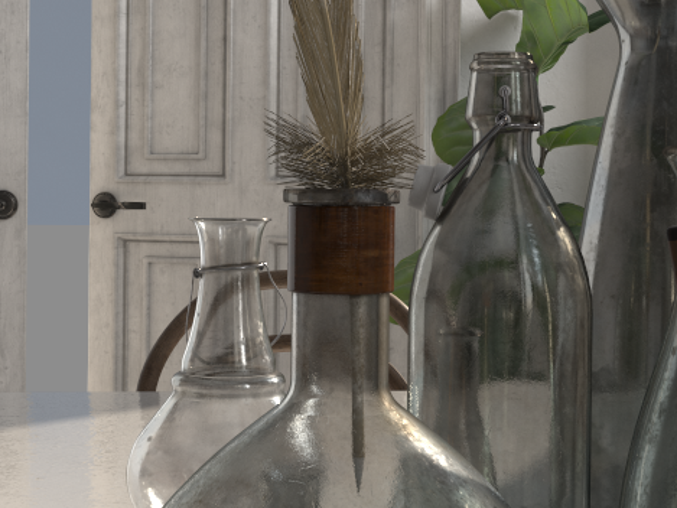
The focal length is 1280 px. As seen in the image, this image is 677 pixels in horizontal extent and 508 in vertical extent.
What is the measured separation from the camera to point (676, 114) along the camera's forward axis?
67cm

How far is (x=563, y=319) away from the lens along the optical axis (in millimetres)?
564

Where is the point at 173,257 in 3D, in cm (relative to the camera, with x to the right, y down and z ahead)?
(-49, 1, 386)

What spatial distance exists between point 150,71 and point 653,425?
138 inches

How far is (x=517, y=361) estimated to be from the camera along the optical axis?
557 mm

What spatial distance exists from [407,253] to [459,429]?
3.04 meters

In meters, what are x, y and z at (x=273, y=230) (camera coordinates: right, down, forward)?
(-0.19, -0.07, 3.73)

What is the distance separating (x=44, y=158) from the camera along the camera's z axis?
44.2 metres

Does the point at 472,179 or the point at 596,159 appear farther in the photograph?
the point at 596,159

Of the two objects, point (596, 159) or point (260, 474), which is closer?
point (260, 474)

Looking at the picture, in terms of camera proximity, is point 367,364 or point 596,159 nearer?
point 367,364

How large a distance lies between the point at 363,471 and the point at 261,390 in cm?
45

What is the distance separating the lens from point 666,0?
2.18ft

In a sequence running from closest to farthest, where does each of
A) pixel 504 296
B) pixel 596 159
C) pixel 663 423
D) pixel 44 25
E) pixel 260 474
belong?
pixel 260 474, pixel 663 423, pixel 504 296, pixel 596 159, pixel 44 25

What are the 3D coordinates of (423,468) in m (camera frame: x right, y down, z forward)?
(0.03, 0.07, 0.39)

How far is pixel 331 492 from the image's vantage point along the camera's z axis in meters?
0.38

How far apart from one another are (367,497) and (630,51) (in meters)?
0.39

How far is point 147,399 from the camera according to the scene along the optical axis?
1.49m

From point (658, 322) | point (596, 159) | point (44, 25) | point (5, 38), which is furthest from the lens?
point (44, 25)

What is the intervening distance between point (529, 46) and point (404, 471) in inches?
114

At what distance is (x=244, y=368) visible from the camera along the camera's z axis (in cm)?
83

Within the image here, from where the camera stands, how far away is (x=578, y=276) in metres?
0.57

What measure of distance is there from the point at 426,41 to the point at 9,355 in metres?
1.43
